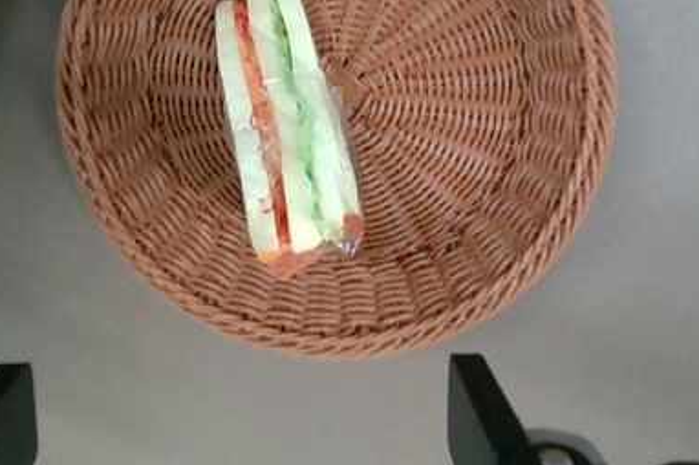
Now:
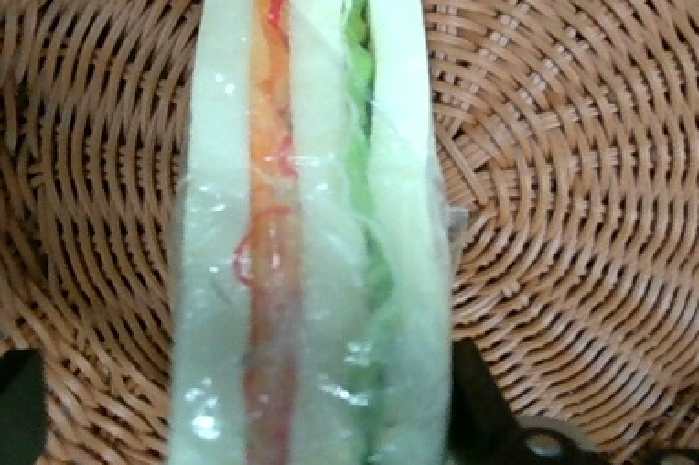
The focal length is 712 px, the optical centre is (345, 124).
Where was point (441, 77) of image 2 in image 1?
[333, 38]
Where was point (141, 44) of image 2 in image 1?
[195, 58]
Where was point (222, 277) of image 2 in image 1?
[240, 135]
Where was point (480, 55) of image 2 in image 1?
[347, 24]
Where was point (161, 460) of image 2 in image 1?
[254, 254]
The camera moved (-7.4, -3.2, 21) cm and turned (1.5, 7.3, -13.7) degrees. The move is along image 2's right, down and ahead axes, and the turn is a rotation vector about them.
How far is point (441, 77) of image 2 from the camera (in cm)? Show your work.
Same point in image 1: (333, 38)
Lens distortion: small
Without the rotation = (333, 38) rotated by (-1.5, -7.3, 13.7) degrees = (261, 45)
Disparity in x = 261 - 441 = -180 px
Pixels from centre = 261 - 345 = -84 px
Depth = (focal length · move right - pixels from centre · move ahead) / disparity = (712 · (-7.4) - (-84) · 21) / (-180) = (-5268.8 - (-1764)) / (-180) = -3504.8 / (-180) = 19.5 cm
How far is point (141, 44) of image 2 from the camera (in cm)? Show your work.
Same point in image 1: (195, 58)
Lens distortion: small
Without the rotation = (195, 58) rotated by (-1.5, -7.3, 13.7) degrees = (117, 29)
Disparity in x = 117 - 141 = -24 px
Pixels from centre = 117 - 345 = -228 px
Depth = (focal length · move right - pixels from centre · move ahead) / disparity = (712 · (-7.4) - (-228) · 21) / (-24) = (-5268.8 - (-4788)) / (-24) = -480.8 / (-24) = 20.0 cm
